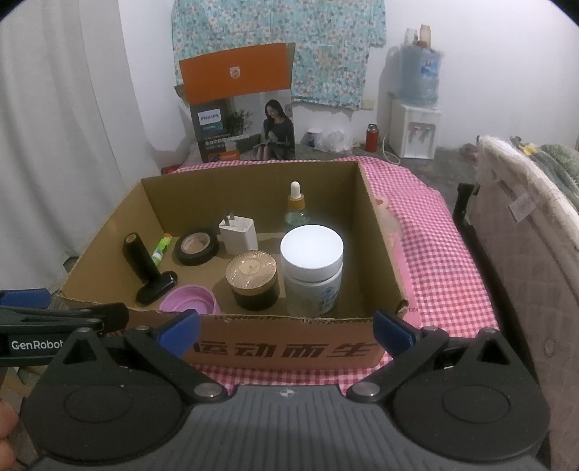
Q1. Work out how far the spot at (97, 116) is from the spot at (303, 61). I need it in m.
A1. 1.223

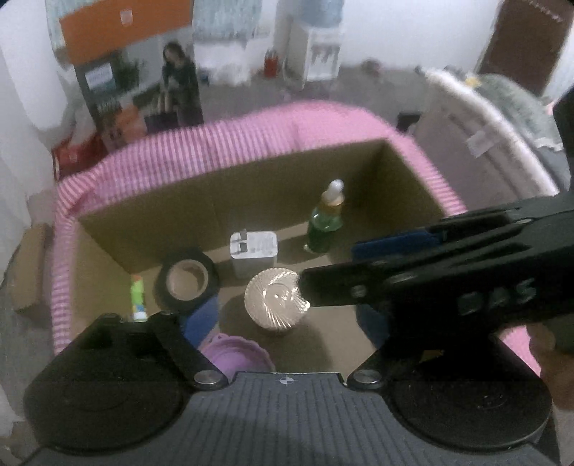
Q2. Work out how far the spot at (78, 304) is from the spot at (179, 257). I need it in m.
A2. 0.135

